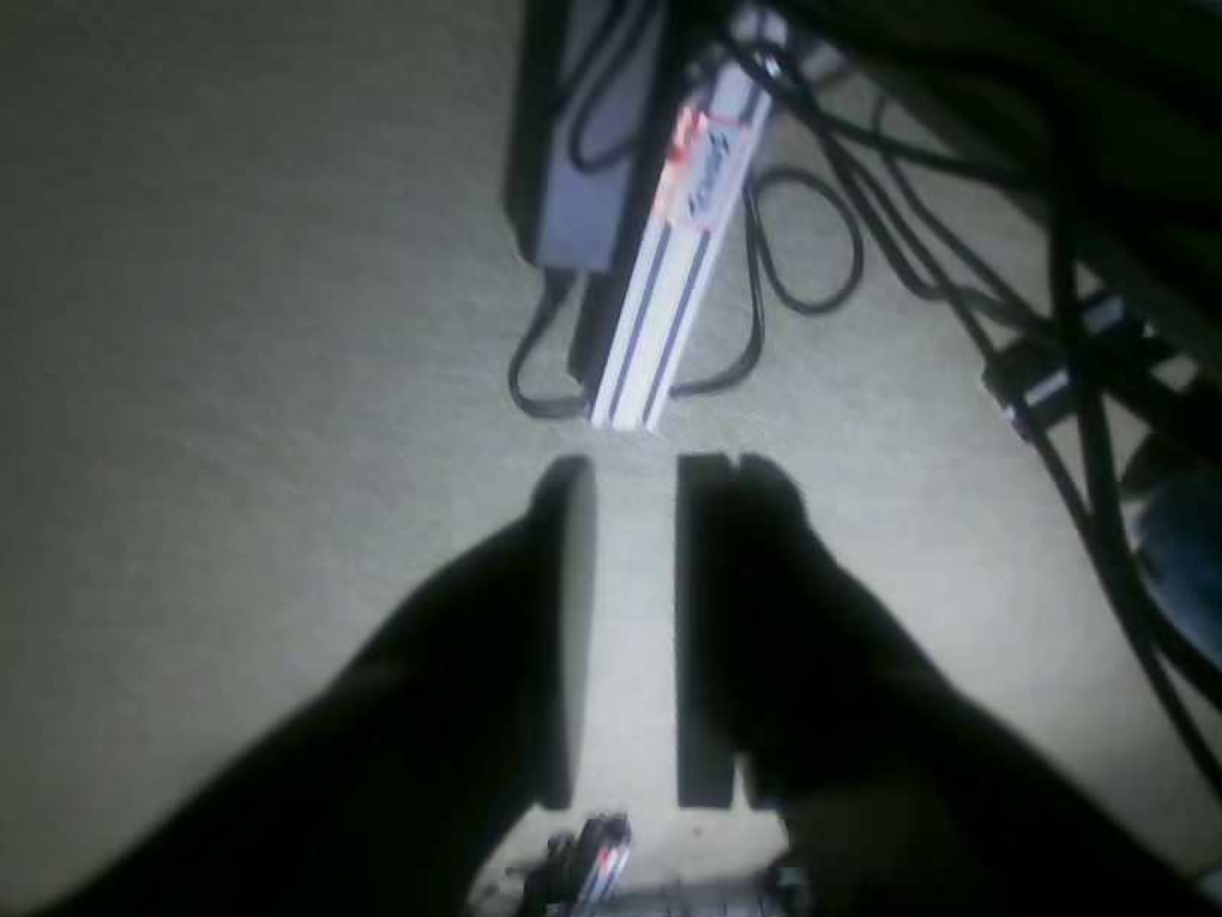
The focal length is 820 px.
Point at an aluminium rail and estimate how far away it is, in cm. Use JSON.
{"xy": [674, 255], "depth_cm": 57.5}
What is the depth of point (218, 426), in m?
0.659
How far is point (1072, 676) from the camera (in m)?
1.184
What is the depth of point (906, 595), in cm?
97.9
